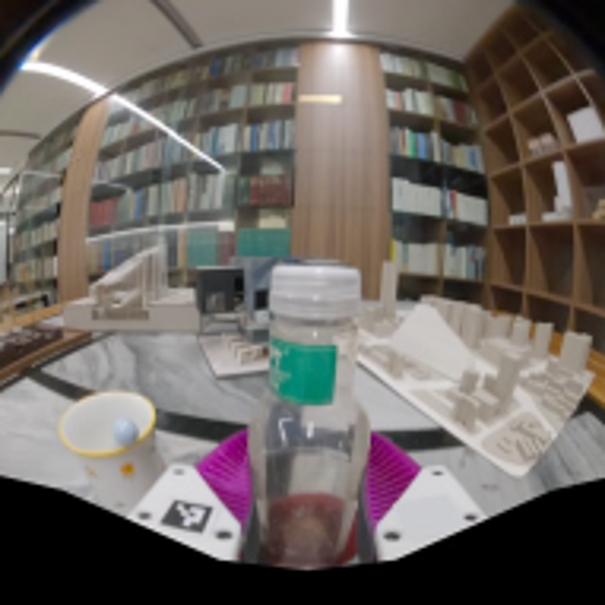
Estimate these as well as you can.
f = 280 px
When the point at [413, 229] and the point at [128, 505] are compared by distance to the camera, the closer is the point at [128, 505].
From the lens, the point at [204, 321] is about 79 cm away.
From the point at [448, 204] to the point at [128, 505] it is 247 cm.
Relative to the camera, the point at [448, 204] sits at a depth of 196 cm.
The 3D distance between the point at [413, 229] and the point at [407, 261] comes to 49 cm.
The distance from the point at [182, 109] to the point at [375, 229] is 217 cm.
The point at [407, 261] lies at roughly 206 cm from the camera.
